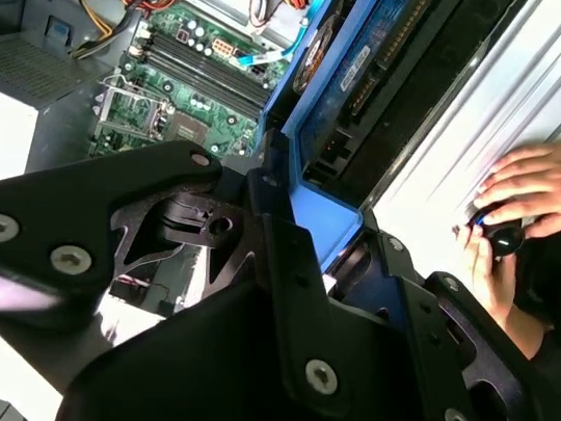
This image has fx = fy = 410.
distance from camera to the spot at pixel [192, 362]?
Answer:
approx. 6.6 centimeters
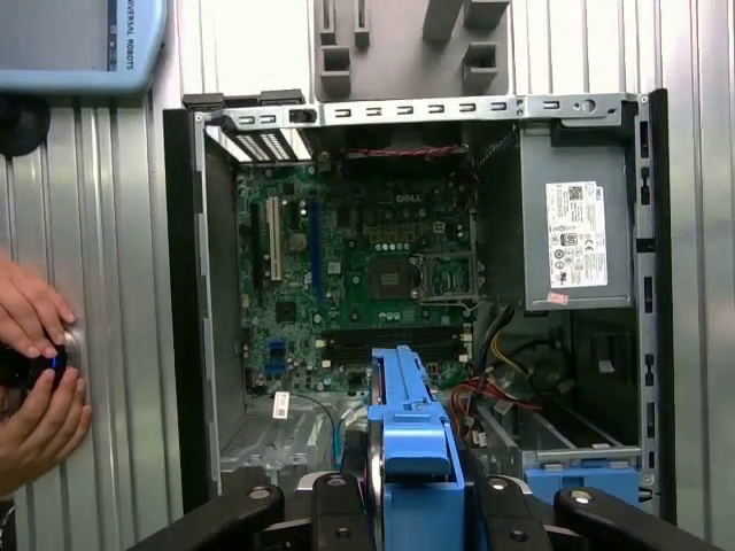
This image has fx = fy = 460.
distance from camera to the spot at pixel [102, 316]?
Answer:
approx. 50.1 centimeters
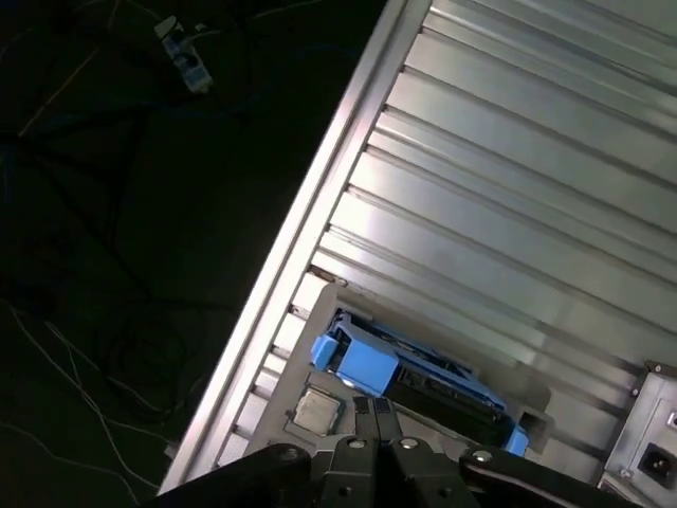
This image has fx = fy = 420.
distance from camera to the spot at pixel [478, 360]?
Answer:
approx. 36.2 centimeters
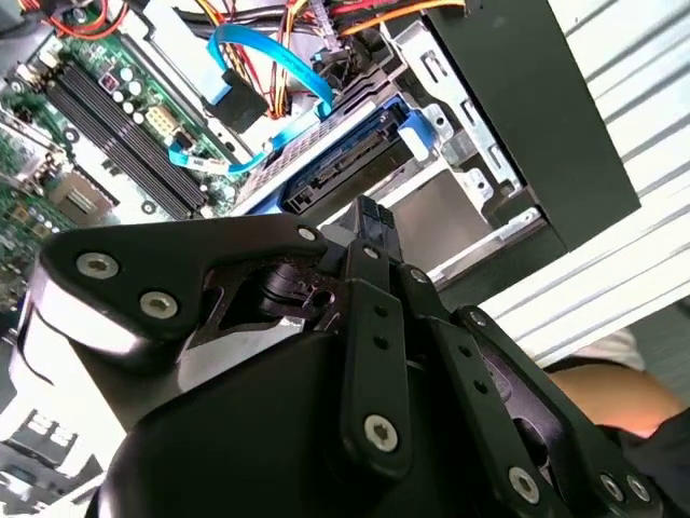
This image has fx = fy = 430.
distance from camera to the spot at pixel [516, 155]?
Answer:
approx. 17.3 centimeters
